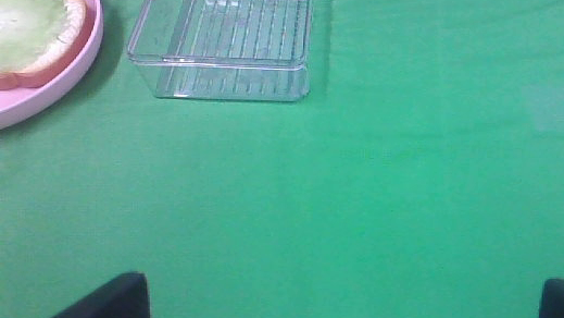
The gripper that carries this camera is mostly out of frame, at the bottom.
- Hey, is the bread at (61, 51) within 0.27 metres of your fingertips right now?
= No.
